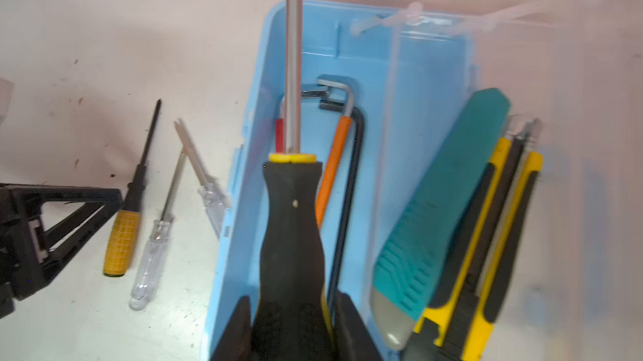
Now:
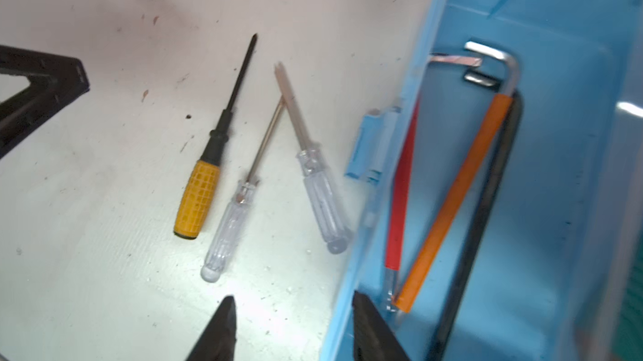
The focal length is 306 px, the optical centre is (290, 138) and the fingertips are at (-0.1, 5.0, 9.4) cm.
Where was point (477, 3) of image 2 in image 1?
[323, 50]
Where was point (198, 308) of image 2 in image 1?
[134, 335]
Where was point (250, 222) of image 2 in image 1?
[169, 254]
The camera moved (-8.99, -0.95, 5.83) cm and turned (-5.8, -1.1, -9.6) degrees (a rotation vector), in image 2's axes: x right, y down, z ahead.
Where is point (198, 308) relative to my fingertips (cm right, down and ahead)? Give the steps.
In image 1: (134, 335)
Lens distortion: small
Corrected for the turn = (134, 335) rotated by (5.8, 1.1, 9.6) degrees = (123, 266)
Disparity in x = 123 − 198 = -75 px
Pixels from centre = 123 − 290 = -167 px
Depth = (focal length × move right − pixels from centre × move ahead) ÷ disparity = (306 × (-8.99) − (-167) × 5.83) ÷ (-75) = (-2750.94 − (-973.61)) ÷ (-75) = -1777.33 ÷ (-75) = 23.7 cm
Right of the camera ≈ -7.1 cm
Down from the camera ≈ 12.3 cm
Offset = (right, down, depth) − fingertips = (-7.1, 12.3, 23.7) − (-0.1, 5.0, 9.4) = (-7.0, 7.3, 14.3) cm
Between the fingers? no
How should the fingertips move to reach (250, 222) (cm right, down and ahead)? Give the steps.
In image 1: (169, 254)
Lens distortion: small
Corrected for the turn = (169, 254) rotated by (5.8, 1.1, 9.6) degrees = (165, 199)
Disparity in x = 165 − 250 = -85 px
Pixels from centre = 165 − 290 = -125 px
Depth = (focal length × move right − pixels from centre × move ahead) ÷ disparity = (306 × (-8.99) − (-125) × 5.83) ÷ (-85) = (-2750.94 − (-728.75)) ÷ (-85) = -2022.19 ÷ (-85) = 23.8 cm
Right of the camera ≈ -3.1 cm
Down from the camera ≈ 6.1 cm
Offset = (right, down, depth) − fingertips = (-3.1, 6.1, 23.8) − (-0.1, 5.0, 9.4) = (-3.0, 1.1, 14.4) cm
Between the fingers? no
